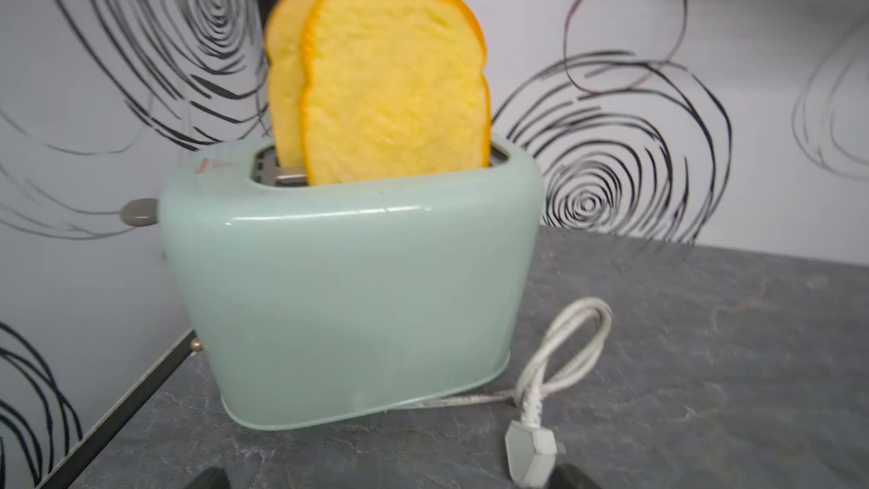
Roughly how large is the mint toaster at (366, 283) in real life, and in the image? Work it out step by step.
True span: about 19.2 cm
Edges: (178, 285), (524, 282)
Span in pixels = sqrt((524 - 178)^2 + (285 - 282)^2) = 346 px
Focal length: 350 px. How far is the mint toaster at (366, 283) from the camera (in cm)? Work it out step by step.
Depth = focal length * true span / span in pixels = 350 * 19.2 / 346 = 19.4 cm
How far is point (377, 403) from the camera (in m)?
0.23
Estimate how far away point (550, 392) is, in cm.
26.5
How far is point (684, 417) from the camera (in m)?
0.26
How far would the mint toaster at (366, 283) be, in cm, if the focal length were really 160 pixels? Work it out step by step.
Depth = focal length * true span / span in pixels = 160 * 19.2 / 346 = 8.9 cm
